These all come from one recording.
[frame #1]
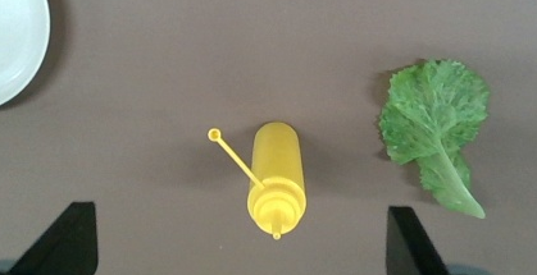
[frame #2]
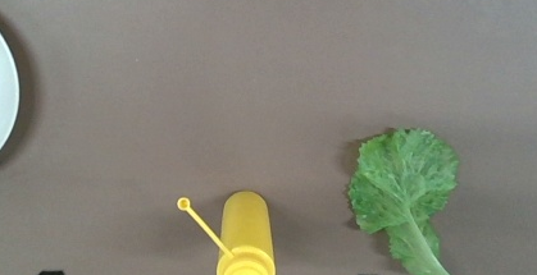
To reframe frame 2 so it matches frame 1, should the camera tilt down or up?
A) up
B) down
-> B) down
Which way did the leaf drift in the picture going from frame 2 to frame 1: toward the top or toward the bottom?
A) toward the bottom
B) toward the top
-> B) toward the top
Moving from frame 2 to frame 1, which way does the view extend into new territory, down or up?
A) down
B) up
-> A) down
